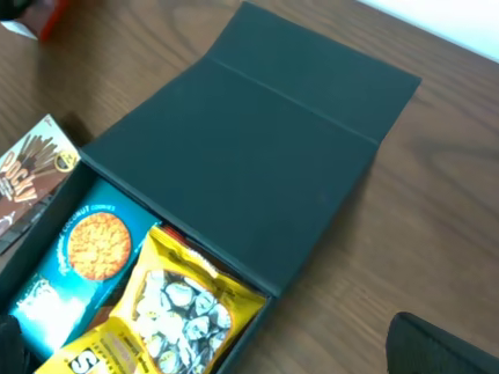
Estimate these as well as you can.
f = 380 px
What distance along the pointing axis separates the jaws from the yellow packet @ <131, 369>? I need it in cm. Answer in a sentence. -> To be level with the yellow packet @ <131, 369>, the gripper must still advance 14.2 centimetres.
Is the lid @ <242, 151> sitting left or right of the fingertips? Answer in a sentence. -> The lid @ <242, 151> is positioned to the gripper's right.
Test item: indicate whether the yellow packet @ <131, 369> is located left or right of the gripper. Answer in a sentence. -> With the gripper as reference, the yellow packet @ <131, 369> sits to the left.
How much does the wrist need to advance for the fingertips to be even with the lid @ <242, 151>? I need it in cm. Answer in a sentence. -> In the gripper's forward direction, the gap from the tips to the lid @ <242, 151> measures 24.9 centimetres.
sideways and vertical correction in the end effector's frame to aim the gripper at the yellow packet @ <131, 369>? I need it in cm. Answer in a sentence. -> Aligning the claw with the yellow packet @ <131, 369> in the gripper's own frame takes 5.4 centimetres to the left and 16.8 centimetres down.
